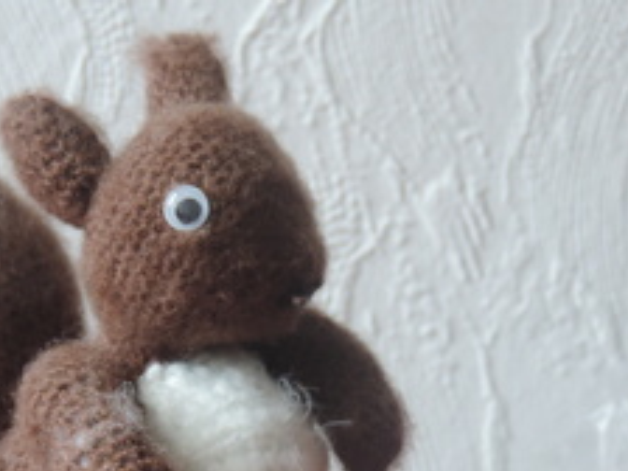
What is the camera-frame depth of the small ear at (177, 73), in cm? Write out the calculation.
Opposite edges: (144, 76), (223, 63)
True span across the line of sight ≈ 1.9 cm
Span in the image = √((223 − 144)² + (76 − 63)²) = 80 px
Focal length ≈ 4380 px
Depth = focal length × true span / span in the image = 4380 × 1.9 / 80 = 104.0 cm
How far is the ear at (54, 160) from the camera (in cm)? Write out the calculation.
Opposite edges: (2, 105), (92, 197)
True span across the line of sight ≈ 3.1 cm
Span in the image = √((92 − 2)² + (197 − 105)²) = 129 px
Depth = focal length × true span / span in the image = 4380 × 3.1 / 129 = 105.3 cm
